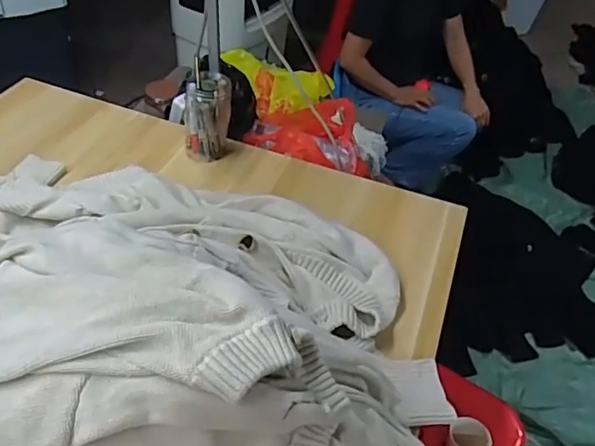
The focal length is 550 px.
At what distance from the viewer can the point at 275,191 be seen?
41.28 inches

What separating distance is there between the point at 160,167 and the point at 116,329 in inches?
26.08

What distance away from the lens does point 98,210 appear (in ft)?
2.750

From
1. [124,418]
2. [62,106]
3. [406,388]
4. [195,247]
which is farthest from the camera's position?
[62,106]

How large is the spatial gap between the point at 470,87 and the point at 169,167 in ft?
4.164

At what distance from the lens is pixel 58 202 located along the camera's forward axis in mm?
869

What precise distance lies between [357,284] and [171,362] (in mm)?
424

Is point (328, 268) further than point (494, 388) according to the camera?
No

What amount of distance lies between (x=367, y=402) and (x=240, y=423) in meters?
0.220

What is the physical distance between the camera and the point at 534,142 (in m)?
2.403

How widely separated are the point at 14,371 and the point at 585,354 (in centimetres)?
167.8

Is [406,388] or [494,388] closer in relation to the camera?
[406,388]

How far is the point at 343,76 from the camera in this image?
1937 mm

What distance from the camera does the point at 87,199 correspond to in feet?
2.780

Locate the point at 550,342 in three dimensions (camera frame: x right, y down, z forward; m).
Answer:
(0.745, 0.355, 1.711)

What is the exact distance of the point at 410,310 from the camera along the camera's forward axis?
843 mm

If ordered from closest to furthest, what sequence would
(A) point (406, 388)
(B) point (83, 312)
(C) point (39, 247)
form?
1. (B) point (83, 312)
2. (C) point (39, 247)
3. (A) point (406, 388)

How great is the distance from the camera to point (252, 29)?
2.149 m

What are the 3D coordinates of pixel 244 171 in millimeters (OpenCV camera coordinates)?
(-104, -101, 1064)

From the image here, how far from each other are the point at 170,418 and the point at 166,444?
0.091ft

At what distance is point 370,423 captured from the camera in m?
0.602

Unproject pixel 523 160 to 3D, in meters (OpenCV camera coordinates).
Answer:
(0.933, -0.259, 2.384)

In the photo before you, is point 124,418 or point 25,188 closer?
point 124,418
